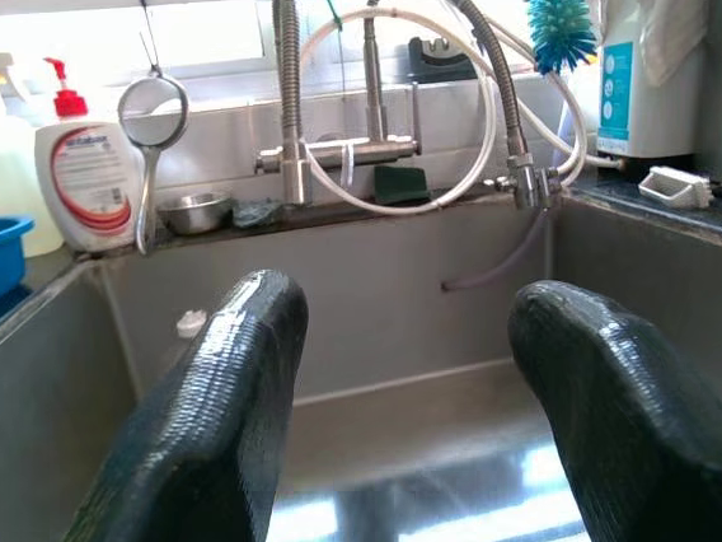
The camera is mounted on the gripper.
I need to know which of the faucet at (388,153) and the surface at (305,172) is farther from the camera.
faucet at (388,153)
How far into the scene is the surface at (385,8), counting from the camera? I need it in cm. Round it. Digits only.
52
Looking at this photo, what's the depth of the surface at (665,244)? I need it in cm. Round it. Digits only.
43
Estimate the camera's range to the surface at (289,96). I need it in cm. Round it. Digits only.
39
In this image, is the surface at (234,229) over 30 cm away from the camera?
yes
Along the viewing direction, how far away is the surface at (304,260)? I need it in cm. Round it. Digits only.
58
